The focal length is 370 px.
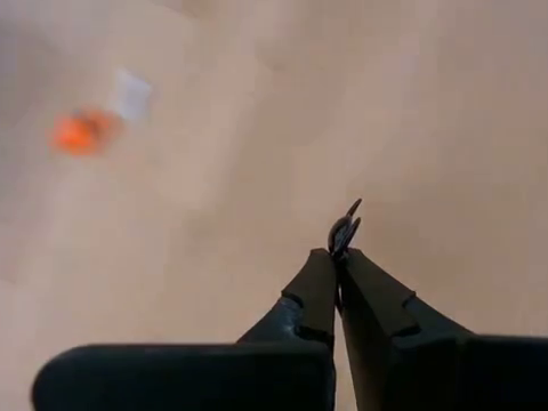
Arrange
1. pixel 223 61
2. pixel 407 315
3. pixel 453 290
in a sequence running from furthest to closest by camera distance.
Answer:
pixel 223 61 > pixel 453 290 > pixel 407 315

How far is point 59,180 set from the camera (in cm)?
20.6

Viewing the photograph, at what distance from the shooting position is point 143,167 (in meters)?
0.194

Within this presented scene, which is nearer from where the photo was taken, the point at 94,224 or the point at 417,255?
the point at 417,255

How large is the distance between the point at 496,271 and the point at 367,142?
7.9cm

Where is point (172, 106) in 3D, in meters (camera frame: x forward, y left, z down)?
(0.190, 0.051, -0.050)

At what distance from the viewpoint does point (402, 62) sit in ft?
0.537

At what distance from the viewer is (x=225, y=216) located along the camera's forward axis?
182mm

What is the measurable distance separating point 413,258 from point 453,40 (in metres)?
0.098

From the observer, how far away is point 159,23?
19.2cm

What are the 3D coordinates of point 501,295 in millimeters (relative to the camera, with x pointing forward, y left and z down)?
(153, -98, 39)

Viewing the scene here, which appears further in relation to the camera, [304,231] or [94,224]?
[94,224]

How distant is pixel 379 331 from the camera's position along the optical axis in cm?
6.1

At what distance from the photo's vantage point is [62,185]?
0.205m

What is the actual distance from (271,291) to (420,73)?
121mm

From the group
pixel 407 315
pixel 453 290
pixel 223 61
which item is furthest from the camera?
pixel 223 61

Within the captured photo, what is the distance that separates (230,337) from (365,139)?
0.115 m

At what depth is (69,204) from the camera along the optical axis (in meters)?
0.204

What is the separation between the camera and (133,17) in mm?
196

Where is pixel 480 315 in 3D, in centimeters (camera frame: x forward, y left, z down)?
(15.5, -9.0, 4.8)

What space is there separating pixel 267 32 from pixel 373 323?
0.156m

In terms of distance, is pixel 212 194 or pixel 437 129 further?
pixel 212 194
